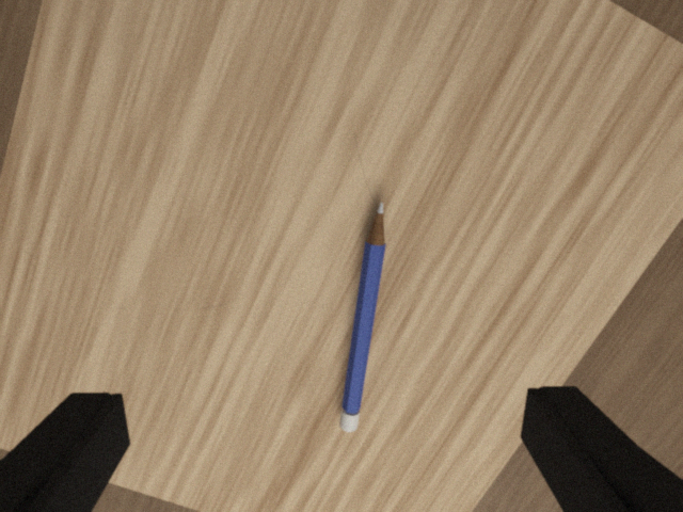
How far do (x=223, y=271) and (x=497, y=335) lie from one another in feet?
0.38

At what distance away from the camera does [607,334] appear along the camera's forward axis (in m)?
0.20

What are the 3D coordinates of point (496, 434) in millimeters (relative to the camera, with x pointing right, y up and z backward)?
(71, -82, -214)

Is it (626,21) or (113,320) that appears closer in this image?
(626,21)

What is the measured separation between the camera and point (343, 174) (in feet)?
0.57

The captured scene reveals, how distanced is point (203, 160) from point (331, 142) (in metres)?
0.05

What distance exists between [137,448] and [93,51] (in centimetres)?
16.5

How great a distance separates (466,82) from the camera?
16.3cm

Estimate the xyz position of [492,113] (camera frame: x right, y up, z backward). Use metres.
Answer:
(0.054, 0.051, -0.167)

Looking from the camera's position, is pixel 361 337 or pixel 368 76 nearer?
pixel 368 76

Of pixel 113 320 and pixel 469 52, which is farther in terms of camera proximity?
pixel 113 320

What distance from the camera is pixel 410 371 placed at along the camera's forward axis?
201 mm

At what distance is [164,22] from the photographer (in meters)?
0.15

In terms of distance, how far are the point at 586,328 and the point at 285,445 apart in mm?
142

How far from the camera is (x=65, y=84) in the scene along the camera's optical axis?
0.524 feet

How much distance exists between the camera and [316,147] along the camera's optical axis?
0.17m

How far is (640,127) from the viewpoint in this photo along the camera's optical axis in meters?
0.17
